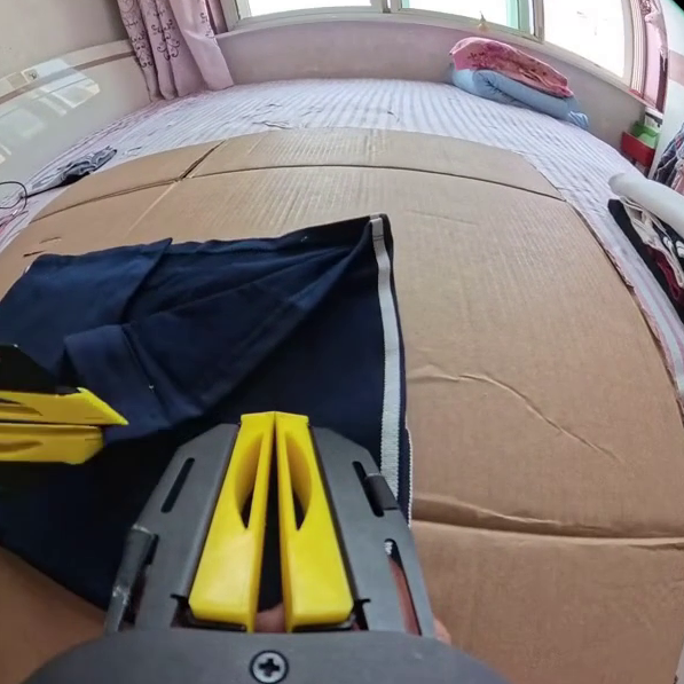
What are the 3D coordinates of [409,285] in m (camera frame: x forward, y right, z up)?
(0.527, 0.109, 0.091)

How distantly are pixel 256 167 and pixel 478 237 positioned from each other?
670 mm

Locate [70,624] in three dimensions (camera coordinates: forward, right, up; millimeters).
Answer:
(176, -299, -308)

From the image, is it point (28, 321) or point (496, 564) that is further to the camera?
point (28, 321)

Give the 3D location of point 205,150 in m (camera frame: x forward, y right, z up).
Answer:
(1.128, -0.486, 0.791)

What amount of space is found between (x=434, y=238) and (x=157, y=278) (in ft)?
1.66

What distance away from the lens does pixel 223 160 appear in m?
1.00

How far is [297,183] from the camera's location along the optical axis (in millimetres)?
805

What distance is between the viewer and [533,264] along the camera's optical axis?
1.895ft

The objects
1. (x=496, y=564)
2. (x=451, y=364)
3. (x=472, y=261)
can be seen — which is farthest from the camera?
(x=472, y=261)

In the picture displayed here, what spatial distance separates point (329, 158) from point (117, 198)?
72.1 centimetres

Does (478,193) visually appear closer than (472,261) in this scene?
No

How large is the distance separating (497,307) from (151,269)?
0.57 metres

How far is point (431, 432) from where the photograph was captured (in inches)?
14.33

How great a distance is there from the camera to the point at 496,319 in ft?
1.59

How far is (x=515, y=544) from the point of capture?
0.28 m

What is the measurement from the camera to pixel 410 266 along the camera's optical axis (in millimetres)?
560

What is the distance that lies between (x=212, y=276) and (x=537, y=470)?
1.678 ft

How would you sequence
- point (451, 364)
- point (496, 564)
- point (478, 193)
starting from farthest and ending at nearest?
point (478, 193), point (451, 364), point (496, 564)

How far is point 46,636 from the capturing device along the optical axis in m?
0.16

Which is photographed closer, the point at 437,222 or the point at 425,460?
the point at 425,460

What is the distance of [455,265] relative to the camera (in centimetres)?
56.6

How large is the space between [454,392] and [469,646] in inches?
11.34
